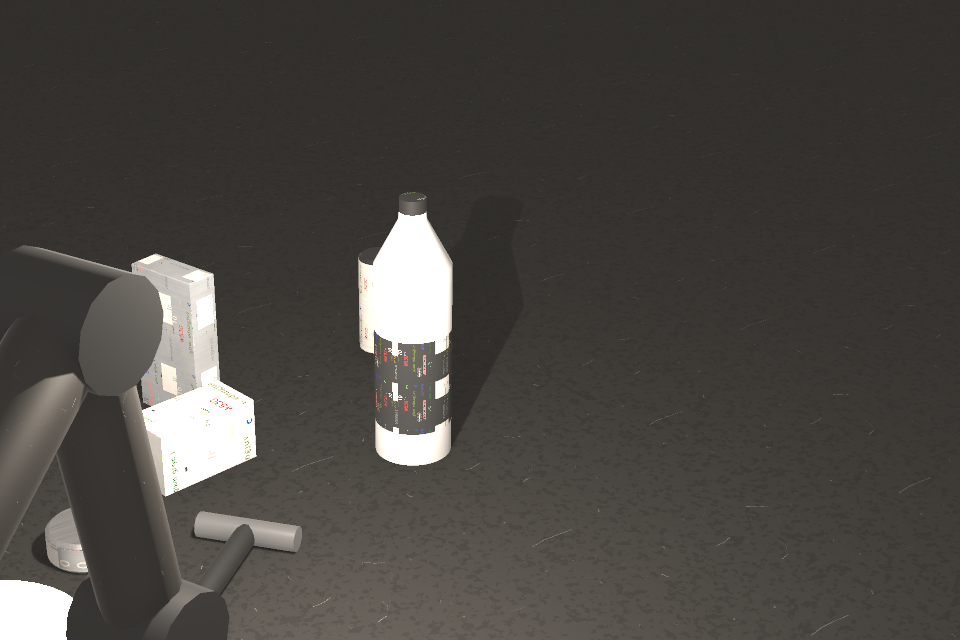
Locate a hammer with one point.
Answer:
(240, 543)

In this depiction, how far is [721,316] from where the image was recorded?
2235 mm

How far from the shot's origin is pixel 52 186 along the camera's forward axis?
104.10 inches

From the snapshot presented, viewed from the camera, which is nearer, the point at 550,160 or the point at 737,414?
the point at 737,414

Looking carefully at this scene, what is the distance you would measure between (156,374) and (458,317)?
0.453m

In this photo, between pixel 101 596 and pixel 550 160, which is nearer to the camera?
pixel 101 596

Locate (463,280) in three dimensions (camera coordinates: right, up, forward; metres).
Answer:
(-0.024, 0.057, 2.332)

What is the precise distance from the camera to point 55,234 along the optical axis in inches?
96.94

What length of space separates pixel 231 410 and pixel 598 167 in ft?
3.665

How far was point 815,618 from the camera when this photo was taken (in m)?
1.607

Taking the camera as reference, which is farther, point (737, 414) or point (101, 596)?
point (737, 414)

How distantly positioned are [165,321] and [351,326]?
0.345 metres

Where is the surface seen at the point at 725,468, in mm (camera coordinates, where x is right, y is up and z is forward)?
(281, -170, 1866)

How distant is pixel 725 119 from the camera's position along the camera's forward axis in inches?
118.41

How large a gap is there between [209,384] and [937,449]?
85.3cm

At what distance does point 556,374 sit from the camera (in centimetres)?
207.1

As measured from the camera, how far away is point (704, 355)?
2127mm

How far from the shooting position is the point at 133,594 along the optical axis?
129.9 centimetres
